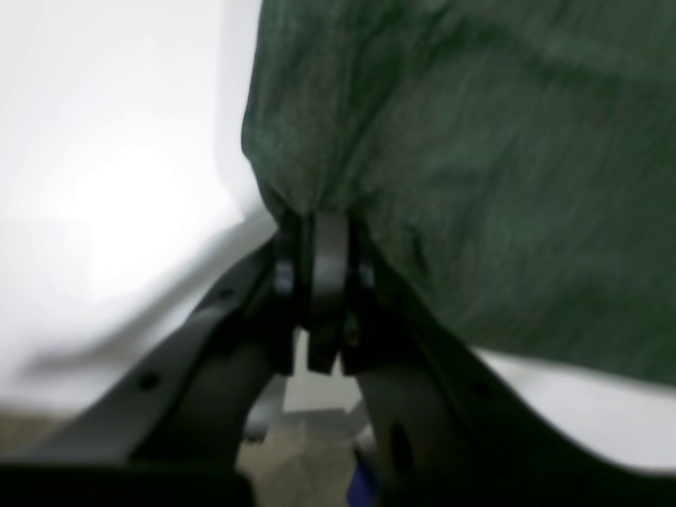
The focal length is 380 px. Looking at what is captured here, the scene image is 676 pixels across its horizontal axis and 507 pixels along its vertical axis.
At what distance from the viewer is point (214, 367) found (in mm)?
68

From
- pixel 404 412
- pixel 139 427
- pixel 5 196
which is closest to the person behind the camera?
pixel 139 427

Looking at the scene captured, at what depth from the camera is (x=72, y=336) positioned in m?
0.120

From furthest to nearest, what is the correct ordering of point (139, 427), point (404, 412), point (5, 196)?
point (5, 196) → point (404, 412) → point (139, 427)

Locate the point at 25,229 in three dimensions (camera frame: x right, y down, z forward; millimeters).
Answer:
(-94, -7, 110)

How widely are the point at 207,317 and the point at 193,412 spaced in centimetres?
2.0

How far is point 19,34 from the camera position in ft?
0.328

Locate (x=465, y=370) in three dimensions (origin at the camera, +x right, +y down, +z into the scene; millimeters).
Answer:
(22, 20, 67)

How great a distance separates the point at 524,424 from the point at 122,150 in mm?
120

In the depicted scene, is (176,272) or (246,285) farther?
(176,272)

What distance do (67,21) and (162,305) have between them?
0.086 meters

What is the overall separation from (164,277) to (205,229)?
21 mm

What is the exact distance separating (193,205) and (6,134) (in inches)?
2.13

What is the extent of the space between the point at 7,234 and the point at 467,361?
131 mm

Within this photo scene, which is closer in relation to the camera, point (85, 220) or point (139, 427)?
point (139, 427)

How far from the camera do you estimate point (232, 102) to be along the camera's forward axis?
0.115 meters

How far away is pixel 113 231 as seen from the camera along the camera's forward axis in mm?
115

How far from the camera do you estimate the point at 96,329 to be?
0.122 m

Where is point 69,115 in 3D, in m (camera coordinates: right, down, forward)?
(-0.077, -0.040, 0.106)

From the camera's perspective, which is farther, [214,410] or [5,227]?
[5,227]

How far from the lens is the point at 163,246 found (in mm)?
120

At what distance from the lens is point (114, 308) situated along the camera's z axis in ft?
0.398

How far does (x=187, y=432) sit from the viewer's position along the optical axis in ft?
0.199
